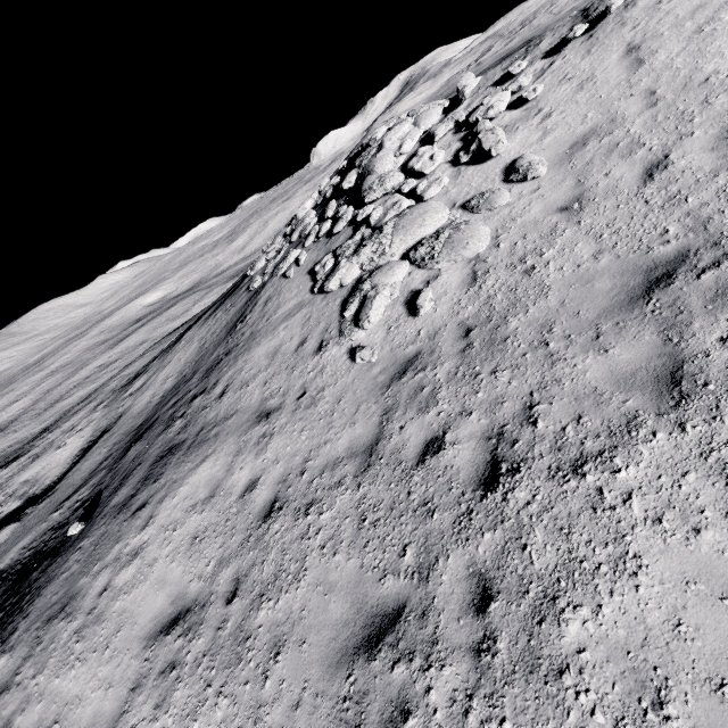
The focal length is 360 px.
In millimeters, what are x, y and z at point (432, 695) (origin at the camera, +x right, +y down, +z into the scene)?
(673, 3243, 3561)

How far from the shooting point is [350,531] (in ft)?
17.5

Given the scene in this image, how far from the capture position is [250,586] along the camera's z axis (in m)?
5.77

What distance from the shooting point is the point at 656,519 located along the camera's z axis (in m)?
3.40

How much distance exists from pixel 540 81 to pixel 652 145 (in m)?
5.20

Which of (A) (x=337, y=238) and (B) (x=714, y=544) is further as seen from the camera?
(A) (x=337, y=238)

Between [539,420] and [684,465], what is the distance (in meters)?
1.46

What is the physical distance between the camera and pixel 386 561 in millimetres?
4738

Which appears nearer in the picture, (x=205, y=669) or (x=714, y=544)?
(x=714, y=544)

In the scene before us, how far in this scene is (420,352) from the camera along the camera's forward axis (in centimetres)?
705

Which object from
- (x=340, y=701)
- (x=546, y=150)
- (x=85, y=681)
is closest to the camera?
(x=340, y=701)

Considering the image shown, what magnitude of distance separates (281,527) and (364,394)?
2.80 meters

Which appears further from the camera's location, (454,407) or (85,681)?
(85,681)

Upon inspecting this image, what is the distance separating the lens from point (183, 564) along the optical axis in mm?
7035

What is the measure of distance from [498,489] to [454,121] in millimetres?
11266

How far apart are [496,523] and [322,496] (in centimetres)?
296

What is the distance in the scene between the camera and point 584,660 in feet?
10.2

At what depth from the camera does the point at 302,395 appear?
867 cm

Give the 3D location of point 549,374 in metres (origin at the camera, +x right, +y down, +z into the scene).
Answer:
(2.56, 0.15, 5.02)

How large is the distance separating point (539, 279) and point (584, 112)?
479 centimetres

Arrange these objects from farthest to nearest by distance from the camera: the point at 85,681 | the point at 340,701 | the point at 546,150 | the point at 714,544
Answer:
the point at 546,150, the point at 85,681, the point at 340,701, the point at 714,544

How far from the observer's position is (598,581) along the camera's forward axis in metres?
3.37

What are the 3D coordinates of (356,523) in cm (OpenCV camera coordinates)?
(-11, 236, 538)
